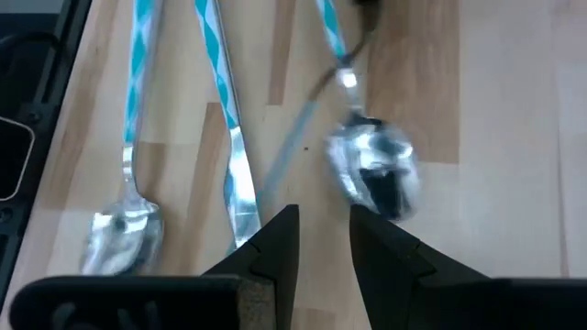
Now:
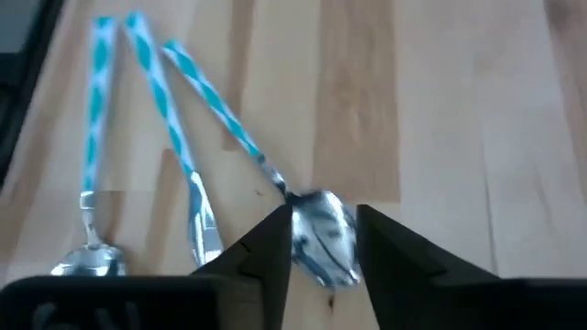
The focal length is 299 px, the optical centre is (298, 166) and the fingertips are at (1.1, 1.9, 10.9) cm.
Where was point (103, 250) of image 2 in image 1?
[141, 205]
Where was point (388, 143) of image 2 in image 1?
[447, 98]
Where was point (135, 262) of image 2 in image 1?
[175, 217]
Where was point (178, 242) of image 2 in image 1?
[219, 199]
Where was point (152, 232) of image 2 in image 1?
[194, 188]
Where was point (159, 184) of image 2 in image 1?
[202, 138]
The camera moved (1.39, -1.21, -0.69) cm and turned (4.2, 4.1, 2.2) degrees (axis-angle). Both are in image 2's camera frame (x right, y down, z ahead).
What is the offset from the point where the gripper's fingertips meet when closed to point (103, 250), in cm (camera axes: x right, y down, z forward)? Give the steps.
Match in image 1: (141, 205)
Lens distortion: small, but there's too little parallax to triangulate reliably
Depth ≈ 15.2 cm
Right of the camera ≈ -10.1 cm
Down from the camera ≈ 4.3 cm
Offset = (right, down, depth) − fingertips = (-10.1, 4.3, 15.2) − (1.1, 1.9, 10.9) = (-11.2, 2.4, 4.3) cm
Would closing now pinch that exact spot? no
